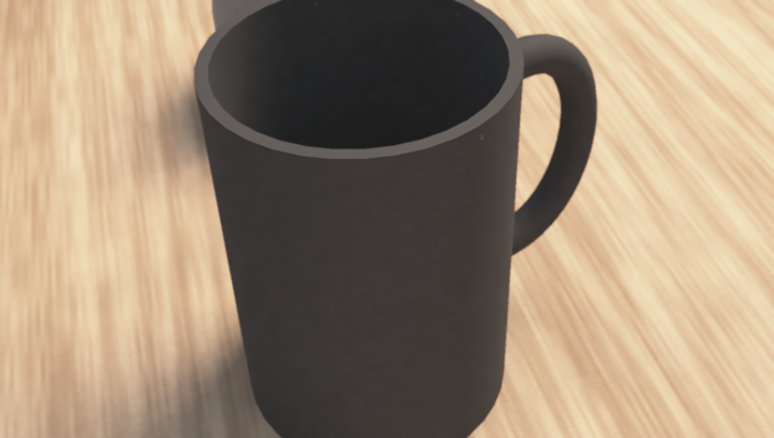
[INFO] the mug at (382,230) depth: 21 centimetres.
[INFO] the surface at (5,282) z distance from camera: 31 centimetres.
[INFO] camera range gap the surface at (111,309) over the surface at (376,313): 8 centimetres.
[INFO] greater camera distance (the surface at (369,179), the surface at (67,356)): The surface at (67,356).
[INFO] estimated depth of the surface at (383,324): 22 centimetres.
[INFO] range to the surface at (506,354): 29 centimetres.
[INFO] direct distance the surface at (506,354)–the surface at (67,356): 12 centimetres.
